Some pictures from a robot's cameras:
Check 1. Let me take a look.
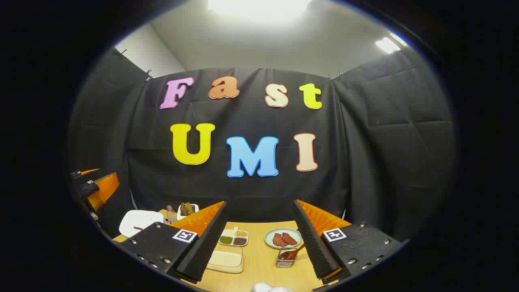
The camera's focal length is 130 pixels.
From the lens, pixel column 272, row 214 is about 0.815 m away.
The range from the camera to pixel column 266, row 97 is 0.915 m.
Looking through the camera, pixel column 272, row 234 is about 0.572 m away.
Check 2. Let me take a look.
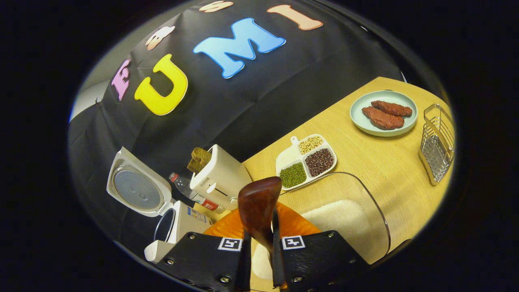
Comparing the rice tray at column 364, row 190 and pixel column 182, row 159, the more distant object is pixel column 182, row 159.
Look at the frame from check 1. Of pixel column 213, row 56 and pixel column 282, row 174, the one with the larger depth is pixel column 213, row 56.
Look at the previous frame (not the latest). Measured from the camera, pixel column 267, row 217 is 0.809 m away.
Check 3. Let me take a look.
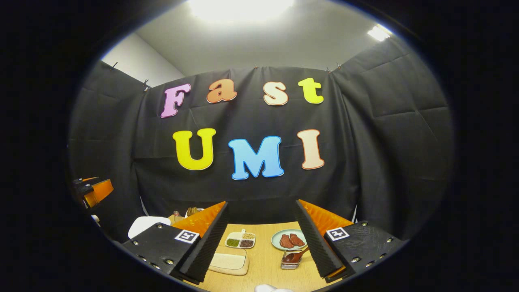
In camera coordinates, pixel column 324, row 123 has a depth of 0.889 m.
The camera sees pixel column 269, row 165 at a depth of 0.837 m.
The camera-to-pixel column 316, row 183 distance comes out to 0.815 m.
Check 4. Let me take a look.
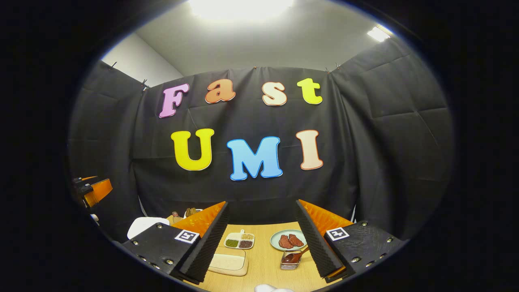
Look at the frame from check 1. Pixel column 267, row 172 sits 0.848 m from the camera.
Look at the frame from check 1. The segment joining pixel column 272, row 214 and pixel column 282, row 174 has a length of 0.338 m.
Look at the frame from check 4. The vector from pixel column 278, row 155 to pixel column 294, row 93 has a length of 0.571 m.
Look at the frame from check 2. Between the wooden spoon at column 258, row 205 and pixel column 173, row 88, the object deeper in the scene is pixel column 173, row 88.
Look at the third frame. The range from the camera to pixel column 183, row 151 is 0.791 m.
